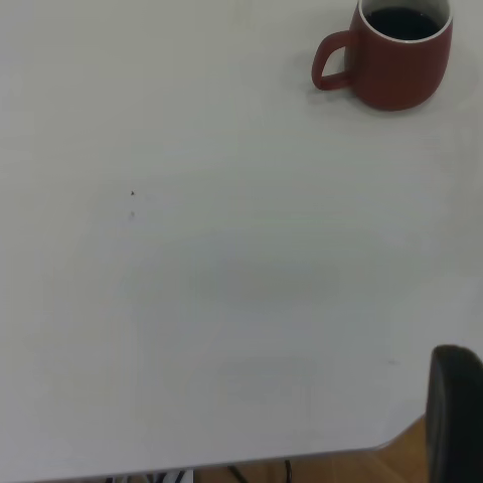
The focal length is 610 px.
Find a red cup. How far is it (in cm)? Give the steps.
Pixel: (393, 74)
Endpoints: (316, 55), (448, 55)
Size in the image = 448 - 316 = 132 px
Real size ≈ 11.5 cm
Depth = focal length * real size / size in the image = 610 * 11.5 / 132 = 53.1 cm
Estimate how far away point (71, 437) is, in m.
0.466
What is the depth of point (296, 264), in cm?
52.5
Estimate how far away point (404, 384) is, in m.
0.479
